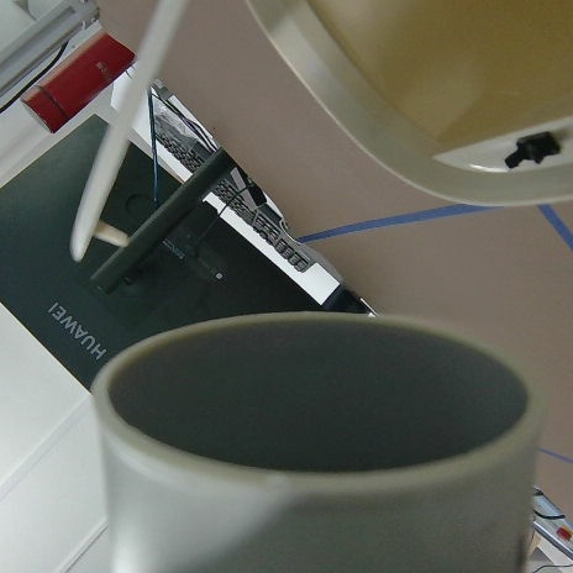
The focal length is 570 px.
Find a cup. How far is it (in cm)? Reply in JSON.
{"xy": [319, 413], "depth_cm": 14.9}
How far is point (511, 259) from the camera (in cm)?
45.8
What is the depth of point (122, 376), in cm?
12.3
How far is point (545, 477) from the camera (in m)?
0.82
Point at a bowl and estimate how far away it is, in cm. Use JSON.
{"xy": [455, 92], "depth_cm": 19.2}
